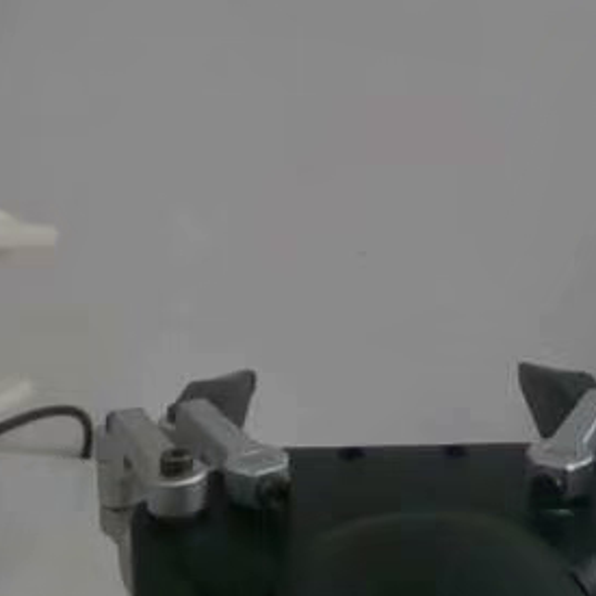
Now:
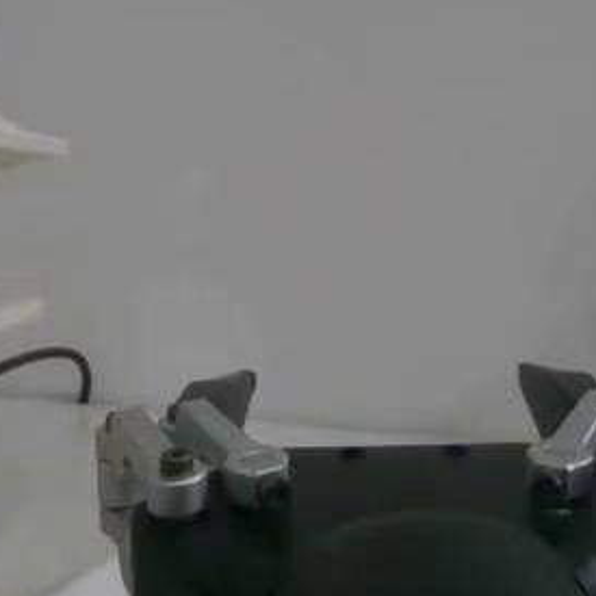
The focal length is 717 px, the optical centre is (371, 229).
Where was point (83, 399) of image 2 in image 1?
[85, 454]
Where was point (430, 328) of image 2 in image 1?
[431, 383]
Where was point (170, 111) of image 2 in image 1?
[173, 170]
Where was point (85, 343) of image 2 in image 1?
[84, 396]
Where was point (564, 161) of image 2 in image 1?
[565, 215]
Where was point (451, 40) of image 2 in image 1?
[451, 97]
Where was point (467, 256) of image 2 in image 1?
[467, 311]
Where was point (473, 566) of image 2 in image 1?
on the gripper
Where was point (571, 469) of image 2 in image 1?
on the gripper
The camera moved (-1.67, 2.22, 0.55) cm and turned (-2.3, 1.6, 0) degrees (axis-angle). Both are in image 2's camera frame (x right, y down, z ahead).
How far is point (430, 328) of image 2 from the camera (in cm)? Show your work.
Match in image 1: (431, 383)
Lens distortion: small
With the camera's turn undone = (431, 383) rotated by (2.3, -1.6, 0) degrees = (410, 353)
Parallax in y = 353 - 328 = 25 px
Pixels from centre = 353 - 229 = 124 px
Depth = (focal length × move down - pixels from centre × move ahead) / parallax = (717 × 2.22 - 124 × 0.55) / 25 = (1591.74 - 68.2) / 25 = 1523.54 / 25 = 60.9 cm
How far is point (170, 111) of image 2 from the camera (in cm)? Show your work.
Match in image 1: (173, 170)
Lens distortion: small
With the camera's turn undone = (173, 170) rotated by (2.3, -1.6, 0) degrees = (150, 140)
Parallax in y = 140 - 111 = 29 px
Pixels from centre = 140 - 229 = -89 px
Depth = (focal length × move down - pixels from centre × move ahead) / parallax = (717 × 2.22 - (-89) × 0.55) / 29 = (1591.74 - (-48.95)) / 29 = 1640.69 / 29 = 56.6 cm
